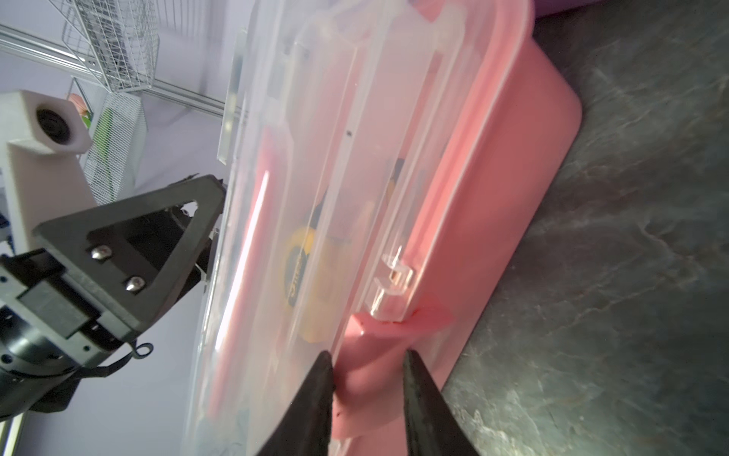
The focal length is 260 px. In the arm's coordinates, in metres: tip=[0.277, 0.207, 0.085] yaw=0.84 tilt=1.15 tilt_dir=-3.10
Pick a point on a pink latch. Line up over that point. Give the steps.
Pink latch: at (371, 371)
Where the gripper would land: (488, 347)
Offset right in the picture ≈ 0.010 m (measured parallel to the ground, though from here the point appears left of the landing spot)
Offset up in the picture ≈ 0.002 m
Picture right, in the arm's axes = (cos(yaw), sin(yaw)) = (cos(0.84), sin(0.84)) = (0.667, 0.745)
Picture up, in the arm's axes = (-sin(yaw), cos(yaw)) = (-0.745, 0.667)
Move = offset right · picture right + offset up · picture up = 0.010 · (0.667, 0.745) + 0.002 · (-0.745, 0.667) = (0.005, 0.009) m
New position = tip + move = (0.277, 0.207) + (0.005, 0.009) = (0.282, 0.216) m
Distance to move = √(0.005² + 0.009²) = 0.010 m
Already lined up (within 0.02 m)? 0.010 < 0.02, so yes
